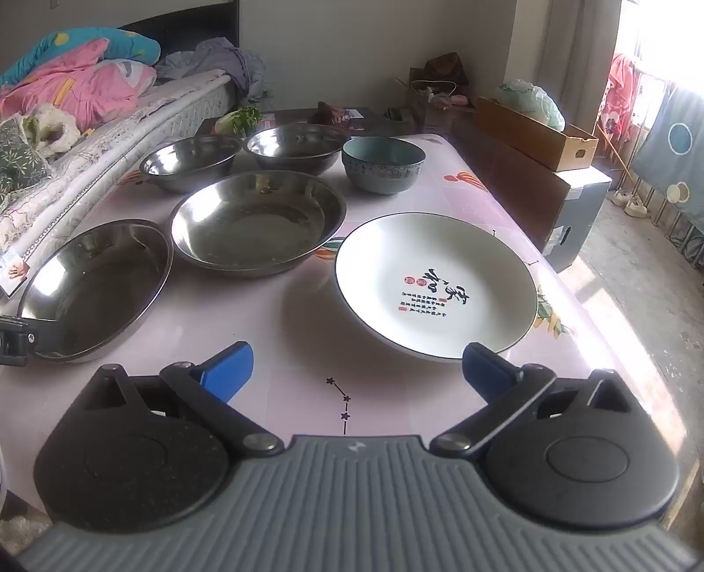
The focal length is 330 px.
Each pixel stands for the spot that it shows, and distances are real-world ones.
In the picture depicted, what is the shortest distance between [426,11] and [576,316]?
1.998 meters

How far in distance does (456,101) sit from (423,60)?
45.4 cm

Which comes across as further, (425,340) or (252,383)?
(425,340)

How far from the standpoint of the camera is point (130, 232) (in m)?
0.308

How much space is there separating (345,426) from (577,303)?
29.6 centimetres

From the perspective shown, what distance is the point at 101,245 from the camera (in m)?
0.301

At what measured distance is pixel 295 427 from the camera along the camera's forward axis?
20.2 cm

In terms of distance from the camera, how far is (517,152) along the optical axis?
928mm

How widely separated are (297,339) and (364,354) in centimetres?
5.6

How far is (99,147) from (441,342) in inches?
29.34

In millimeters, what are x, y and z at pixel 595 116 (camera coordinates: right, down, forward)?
(1038, -662, 1043)

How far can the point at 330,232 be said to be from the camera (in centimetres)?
31.2

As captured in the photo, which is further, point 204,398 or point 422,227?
point 422,227

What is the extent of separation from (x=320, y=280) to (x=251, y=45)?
191.0 centimetres

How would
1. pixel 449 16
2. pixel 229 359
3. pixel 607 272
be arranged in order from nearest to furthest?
pixel 229 359, pixel 607 272, pixel 449 16

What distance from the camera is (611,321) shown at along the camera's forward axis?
0.945 meters

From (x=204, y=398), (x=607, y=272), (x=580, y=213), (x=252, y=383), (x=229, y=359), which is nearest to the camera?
(x=204, y=398)

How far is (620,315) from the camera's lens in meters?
0.966

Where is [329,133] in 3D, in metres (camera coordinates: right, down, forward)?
(-0.047, -0.231, 0.529)

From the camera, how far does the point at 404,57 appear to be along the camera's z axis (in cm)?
169.8

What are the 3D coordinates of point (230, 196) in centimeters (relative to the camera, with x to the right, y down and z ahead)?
(-16.4, -9.4, 39.8)

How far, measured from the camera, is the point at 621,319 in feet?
3.130

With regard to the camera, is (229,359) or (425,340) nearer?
(229,359)
